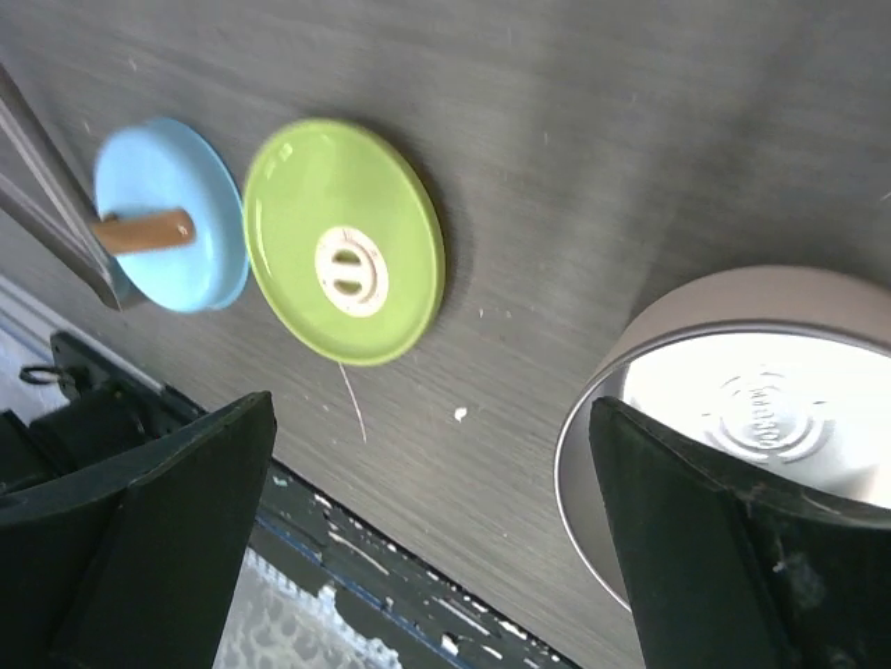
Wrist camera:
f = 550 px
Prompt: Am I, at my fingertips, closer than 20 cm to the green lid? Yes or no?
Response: yes

